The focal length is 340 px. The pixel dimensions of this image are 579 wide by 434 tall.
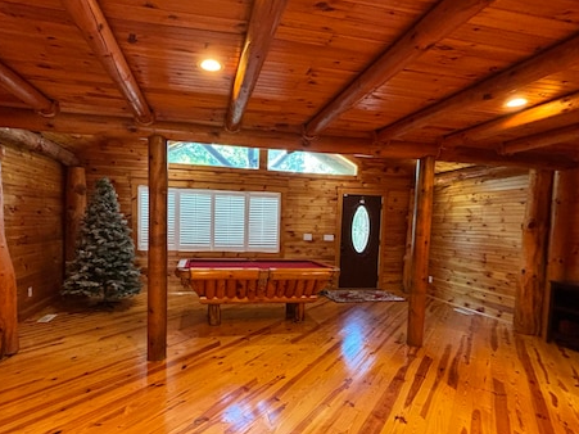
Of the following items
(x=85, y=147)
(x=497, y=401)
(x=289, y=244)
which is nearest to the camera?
(x=497, y=401)

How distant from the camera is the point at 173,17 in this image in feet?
5.74

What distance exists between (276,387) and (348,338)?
61.1 inches

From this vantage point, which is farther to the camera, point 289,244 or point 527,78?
point 289,244

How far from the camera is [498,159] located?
4.31m

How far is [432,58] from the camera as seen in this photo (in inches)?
86.2

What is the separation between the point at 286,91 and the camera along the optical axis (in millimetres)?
2715

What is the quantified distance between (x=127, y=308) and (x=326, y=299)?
3288 millimetres

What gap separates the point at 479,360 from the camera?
3.54 meters

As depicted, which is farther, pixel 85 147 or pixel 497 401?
pixel 85 147

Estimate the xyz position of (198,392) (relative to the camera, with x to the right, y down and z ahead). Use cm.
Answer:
(-72, 139, 256)

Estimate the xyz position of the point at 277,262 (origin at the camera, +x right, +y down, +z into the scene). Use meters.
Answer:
(-0.19, 0.70, 5.10)

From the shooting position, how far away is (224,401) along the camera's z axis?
244cm

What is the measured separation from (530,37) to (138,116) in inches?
111

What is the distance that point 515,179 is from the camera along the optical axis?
17.3ft

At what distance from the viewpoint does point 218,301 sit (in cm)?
410

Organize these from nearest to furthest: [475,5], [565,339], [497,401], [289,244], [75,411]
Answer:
1. [475,5]
2. [75,411]
3. [497,401]
4. [565,339]
5. [289,244]

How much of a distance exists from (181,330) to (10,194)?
8.41 ft

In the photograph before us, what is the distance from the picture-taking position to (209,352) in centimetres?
337

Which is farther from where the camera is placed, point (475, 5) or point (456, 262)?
point (456, 262)

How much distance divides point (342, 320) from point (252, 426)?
112 inches

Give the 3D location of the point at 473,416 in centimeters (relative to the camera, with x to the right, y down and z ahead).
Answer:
(131, 144, 243)

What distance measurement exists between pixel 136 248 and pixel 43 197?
64.2 inches
